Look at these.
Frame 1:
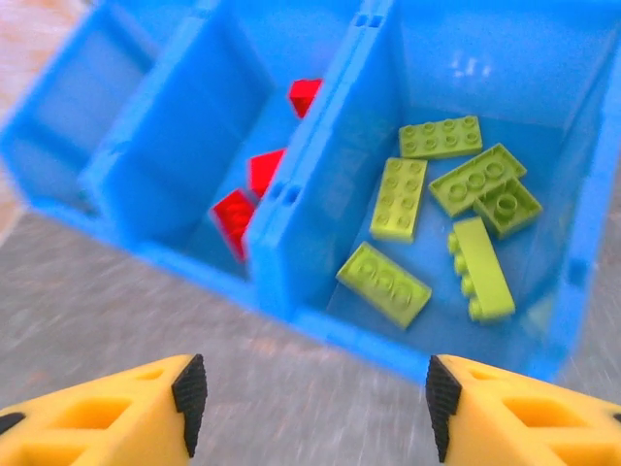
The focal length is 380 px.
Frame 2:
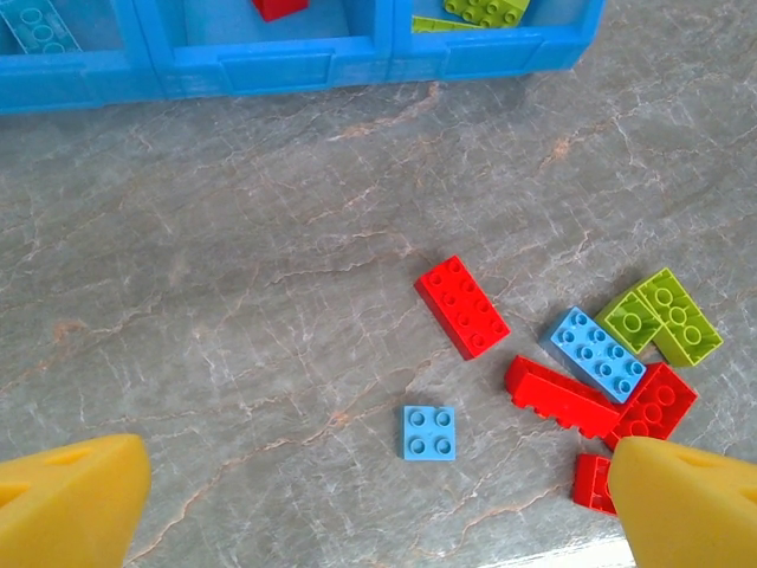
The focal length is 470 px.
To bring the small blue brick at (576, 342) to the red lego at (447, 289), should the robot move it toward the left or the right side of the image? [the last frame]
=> Left.
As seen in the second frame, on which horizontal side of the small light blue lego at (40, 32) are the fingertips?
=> Right.
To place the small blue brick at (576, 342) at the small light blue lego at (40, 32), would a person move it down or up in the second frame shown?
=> Up.
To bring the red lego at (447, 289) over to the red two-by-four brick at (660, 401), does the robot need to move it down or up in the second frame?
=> Down.
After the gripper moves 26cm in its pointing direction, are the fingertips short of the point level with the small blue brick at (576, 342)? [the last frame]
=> No.
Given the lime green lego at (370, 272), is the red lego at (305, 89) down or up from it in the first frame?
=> Up.
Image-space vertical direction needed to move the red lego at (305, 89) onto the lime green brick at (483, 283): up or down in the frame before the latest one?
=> Down.
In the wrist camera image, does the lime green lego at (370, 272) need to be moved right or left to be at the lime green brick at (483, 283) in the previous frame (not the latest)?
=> Right.
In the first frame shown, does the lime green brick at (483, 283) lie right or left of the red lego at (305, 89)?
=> Right.
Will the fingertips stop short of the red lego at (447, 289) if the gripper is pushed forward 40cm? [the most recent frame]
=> No.
